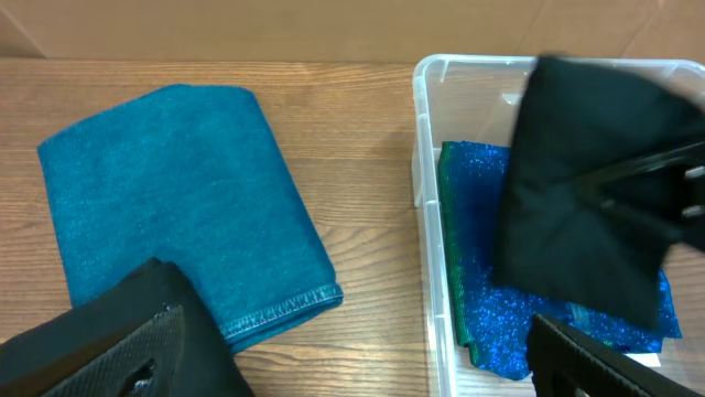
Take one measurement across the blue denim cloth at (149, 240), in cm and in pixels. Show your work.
True span ≈ 22.5 cm
Edges: (67, 277), (291, 178)
Span in pixels = sqrt((291 - 67)^2 + (277 - 178)^2) = 245 px
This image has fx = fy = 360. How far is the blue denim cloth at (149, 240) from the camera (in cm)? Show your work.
Distance = focal length * true span / span in pixels = 360 * 22.5 / 245 = 33.1 cm
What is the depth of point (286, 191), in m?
0.365
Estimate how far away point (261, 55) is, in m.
0.507
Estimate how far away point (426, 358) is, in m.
0.336
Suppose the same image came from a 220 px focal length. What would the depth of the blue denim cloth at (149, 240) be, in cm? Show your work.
Distance = focal length * true span / span in pixels = 220 * 22.5 / 245 = 20.2 cm
